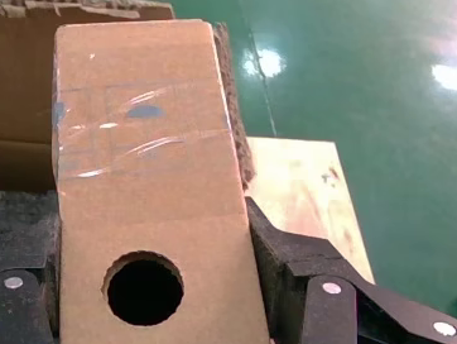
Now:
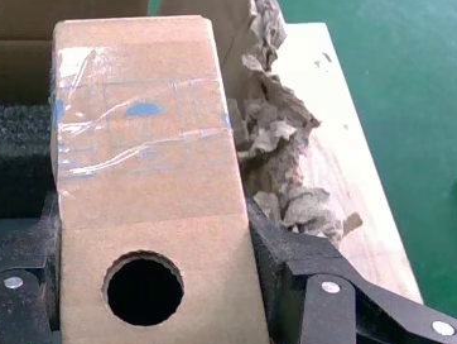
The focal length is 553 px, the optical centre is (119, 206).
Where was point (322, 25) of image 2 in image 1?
[331, 144]
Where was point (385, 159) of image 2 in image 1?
[386, 272]
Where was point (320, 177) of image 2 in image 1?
hidden
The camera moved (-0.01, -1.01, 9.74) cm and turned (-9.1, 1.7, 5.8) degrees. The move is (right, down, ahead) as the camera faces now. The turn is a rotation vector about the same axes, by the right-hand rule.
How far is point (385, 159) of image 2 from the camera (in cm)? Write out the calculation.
In image 1: (386, 272)
Lens distortion: small
With the camera's turn undone = (386, 272) rotated by (9.1, -1.7, -5.8) degrees = (366, 158)
Parallax in x = 366 - 385 = -19 px
Pixels from centre = 366 - 119 = 247 px
Depth = (focal length × move right - pixels from centre × move ahead) / parallax = (553 × (-0.01) - 247 × 9.74) / (-19) = (-5.53 - 2405.78) / (-19) = -2411.31 / (-19) = 126.9 cm
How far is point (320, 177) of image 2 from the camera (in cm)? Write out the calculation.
In image 1: hidden, so can't triangulate
Depth ≈ 113.7 cm
